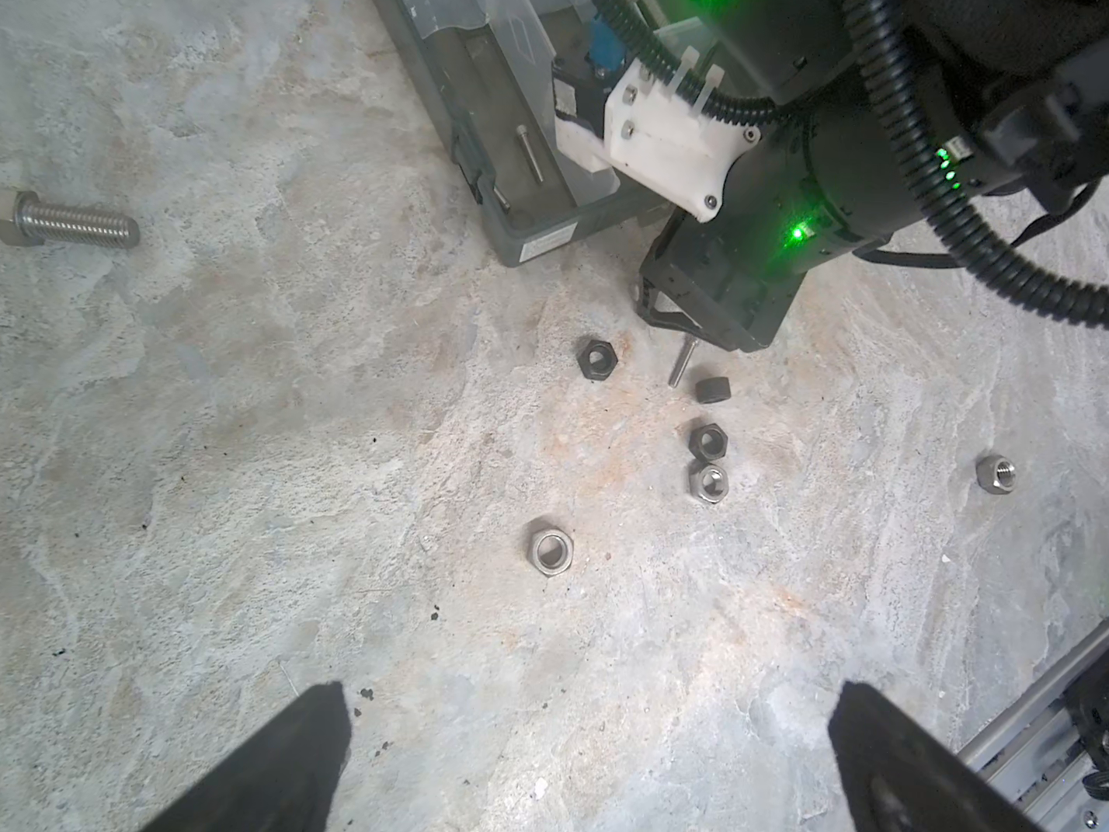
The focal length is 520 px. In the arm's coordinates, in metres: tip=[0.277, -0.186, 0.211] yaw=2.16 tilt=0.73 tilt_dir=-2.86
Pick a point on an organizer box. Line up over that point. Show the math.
Organizer box: at (540, 242)
Going straight down, the gripper lands at: (493, 593)
Error right in the image ≈ 0.018 m
Error up in the image ≈ 0.179 m
Image right, in the arm's axes = (cos(yaw), sin(yaw)) = (cos(2.16), sin(2.16)) = (-0.556, 0.831)
Image up, in the arm's axes = (-sin(yaw), cos(yaw)) = (-0.831, -0.556)
Move = error right × image right + error up × image up = 0.018 × (-0.556, 0.831) + 0.179 × (-0.831, -0.556) = (-0.159, -0.085) m
New position = tip + move = (0.277, -0.186) + (-0.159, -0.085) = (0.118, -0.271) m
Length of the move = √((-0.159)² + (-0.085)²) = 0.180 m
Already lined up (within 0.02 m)? 0.180 ≥ 0.02, so no
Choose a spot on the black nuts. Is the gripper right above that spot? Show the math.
Black nuts: at (599, 356)
Going straight down, the gripper lands at: (493, 593)
Error right in the image ≈ 0.059 m
Error up in the image ≈ 0.126 m
Image right, in the arm's axes = (cos(yaw), sin(yaw)) = (cos(2.16), sin(2.16)) = (-0.556, 0.831)
Image up, in the arm's axes = (-sin(yaw), cos(yaw)) = (-0.831, -0.556)
Move = error right × image right + error up × image up = 0.059 × (-0.556, 0.831) + 0.126 × (-0.831, -0.556) = (-0.138, -0.021) m
New position = tip + move = (0.277, -0.186) + (-0.138, -0.021) = (0.139, -0.207) m
Length of the move = √((-0.138)² + (-0.021)²) = 0.140 m
Lined up (within 0.02 m)? 0.140 ≥ 0.02, so no
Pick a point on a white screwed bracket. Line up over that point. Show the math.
White screwed bracket: at (665, 134)
Going straight down, the gripper lands at: (493, 593)
Error right in the image ≈ 0.050 m
Error up in the image ≈ 0.174 m
Image right, in the arm's axes = (cos(yaw), sin(yaw)) = (cos(2.16), sin(2.16)) = (-0.556, 0.831)
Image up, in the arm's axes = (-sin(yaw), cos(yaw)) = (-0.831, -0.556)
Move = error right × image right + error up × image up = 0.050 × (-0.556, 0.831) + 0.174 × (-0.831, -0.556) = (-0.172, -0.055) m
New position = tip + move = (0.277, -0.186) + (-0.172, -0.055) = (0.105, -0.241) m
Length of the move = √((-0.172)² + (-0.055)²) = 0.181 m
Already lined up (within 0.02 m)? 0.181 ≥ 0.02, so no
